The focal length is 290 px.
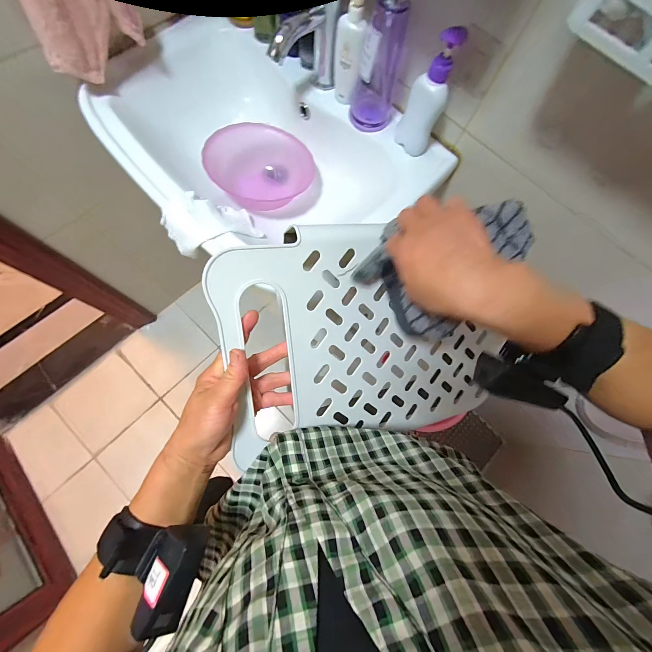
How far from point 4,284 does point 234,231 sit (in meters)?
1.402

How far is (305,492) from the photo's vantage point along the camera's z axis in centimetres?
21.1

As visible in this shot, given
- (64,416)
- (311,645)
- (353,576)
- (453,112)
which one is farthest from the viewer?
(64,416)

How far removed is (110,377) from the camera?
1.140 metres

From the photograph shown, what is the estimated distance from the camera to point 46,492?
1043 millimetres

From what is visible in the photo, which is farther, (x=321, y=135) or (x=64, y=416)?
(x=64, y=416)

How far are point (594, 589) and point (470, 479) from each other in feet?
0.275

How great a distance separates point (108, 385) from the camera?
44.92 inches

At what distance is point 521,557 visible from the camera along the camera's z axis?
0.496 ft

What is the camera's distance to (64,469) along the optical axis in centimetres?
106.5

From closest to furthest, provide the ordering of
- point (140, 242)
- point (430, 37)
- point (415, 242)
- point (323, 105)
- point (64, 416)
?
point (415, 242) < point (430, 37) < point (323, 105) < point (140, 242) < point (64, 416)

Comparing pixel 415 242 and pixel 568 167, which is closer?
pixel 415 242

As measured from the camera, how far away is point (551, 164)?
43.1cm

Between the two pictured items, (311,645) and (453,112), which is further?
(453,112)

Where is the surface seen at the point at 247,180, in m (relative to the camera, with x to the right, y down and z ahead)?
(-0.165, -0.307, 0.603)

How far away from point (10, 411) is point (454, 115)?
1.700m

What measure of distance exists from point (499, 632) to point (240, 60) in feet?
2.683

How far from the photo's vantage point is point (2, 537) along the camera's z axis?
89.8 cm

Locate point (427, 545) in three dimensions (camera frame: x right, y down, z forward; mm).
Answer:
(55, 119, 155)

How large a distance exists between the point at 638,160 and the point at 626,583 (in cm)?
46.8

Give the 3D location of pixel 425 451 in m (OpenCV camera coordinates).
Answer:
(0.091, 0.115, 0.262)

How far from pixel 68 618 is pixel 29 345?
139.1 centimetres

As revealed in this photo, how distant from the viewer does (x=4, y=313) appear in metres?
1.209
